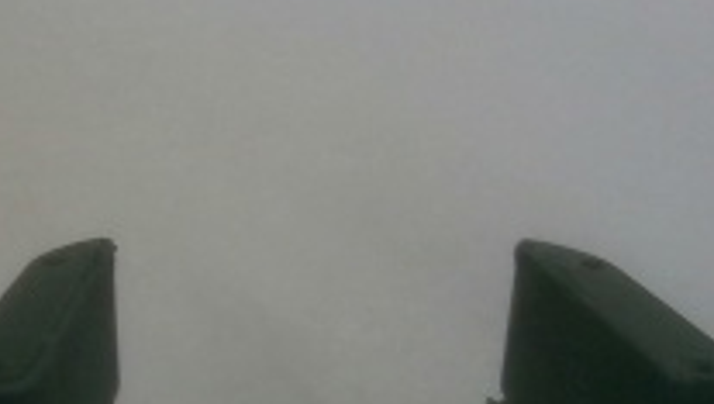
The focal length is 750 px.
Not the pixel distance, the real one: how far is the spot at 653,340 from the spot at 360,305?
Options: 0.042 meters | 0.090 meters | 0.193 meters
0.090 meters
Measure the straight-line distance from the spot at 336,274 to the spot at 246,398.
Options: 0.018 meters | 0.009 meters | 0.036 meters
0.036 meters
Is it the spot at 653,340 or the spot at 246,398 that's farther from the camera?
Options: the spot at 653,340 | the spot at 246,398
the spot at 246,398
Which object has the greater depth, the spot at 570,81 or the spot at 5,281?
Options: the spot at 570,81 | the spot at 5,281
the spot at 570,81
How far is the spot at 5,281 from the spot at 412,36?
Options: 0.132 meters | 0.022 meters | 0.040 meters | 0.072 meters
0.132 meters
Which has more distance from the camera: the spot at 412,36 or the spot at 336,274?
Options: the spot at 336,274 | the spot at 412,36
the spot at 412,36
